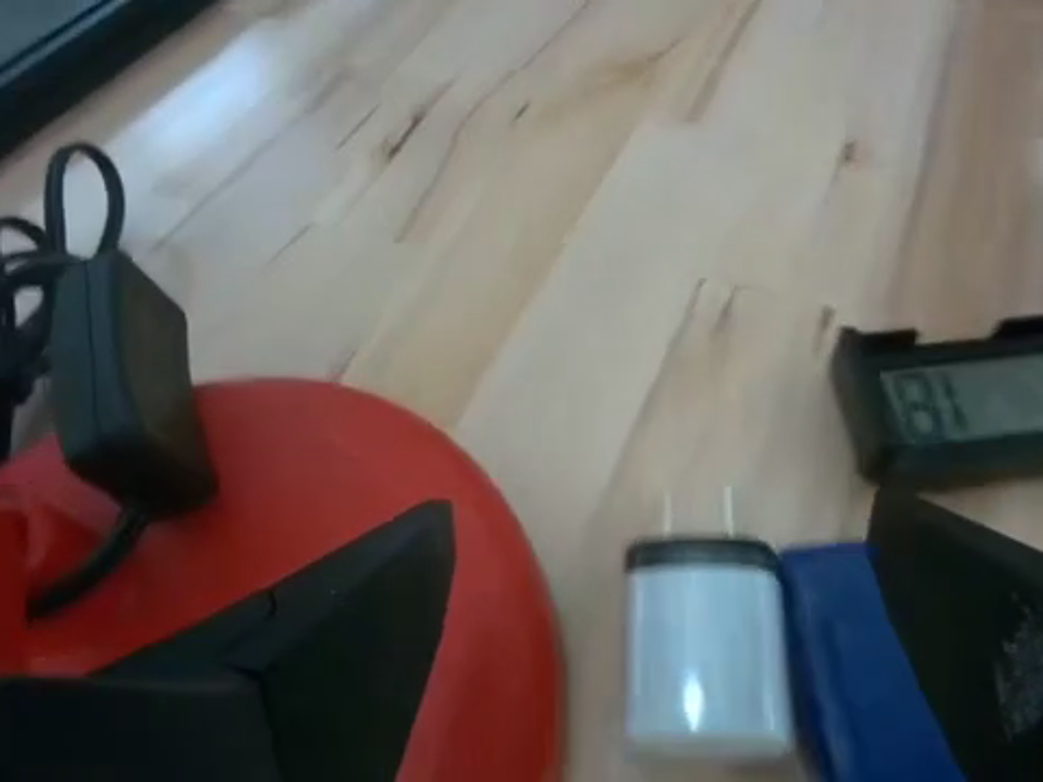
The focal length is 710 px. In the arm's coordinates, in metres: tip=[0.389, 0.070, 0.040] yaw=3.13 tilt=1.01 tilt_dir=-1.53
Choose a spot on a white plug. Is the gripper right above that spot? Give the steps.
White plug: at (700, 641)
Spot straight below the gripper: (671, 572)
Gap right in the picture: about 0.005 m
Gap up in the picture: about -0.013 m
Picture right, in the arm's axes = (cos(yaw), sin(yaw)) = (cos(3.13), sin(3.13)) = (-1.000, 0.012)
Picture up, in the arm's axes = (-sin(yaw), cos(yaw)) = (-0.012, -1.000)
Move = gap right * picture right + gap up * picture up = 0.005 * (-1.000, 0.012) + (-0.013) * (-0.012, -1.000) = (-0.005, 0.013) m
Target = tip + move = (0.389, 0.070) + (-0.005, 0.013) = (0.384, 0.083) m
Distance to move = sqrt((-0.005)^2 + 0.013^2) = 0.014 m
Lined up (within 0.02 m)? 0.014 < 0.02, so yes
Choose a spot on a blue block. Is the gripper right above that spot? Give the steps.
Blue block: at (842, 663)
Spot straight below the gripper: (671, 572)
Gap right in the picture: about 0.030 m
Gap up in the picture: about -0.013 m
Picture right, in the arm's axes = (cos(yaw), sin(yaw)) = (cos(3.13), sin(3.13)) = (-1.000, 0.012)
Picture up, in the arm's axes = (-sin(yaw), cos(yaw)) = (-0.012, -1.000)
Move = gap right * picture right + gap up * picture up = 0.030 * (-1.000, 0.012) + (-0.013) * (-0.012, -1.000) = (-0.030, 0.013) m
Target = tip + move = (0.389, 0.070) + (-0.030, 0.013) = (0.359, 0.083) m
Distance to move = sqrt((-0.030)^2 + 0.013^2) = 0.033 m
Lined up (within 0.02 m)? 0.033 >= 0.02, so no
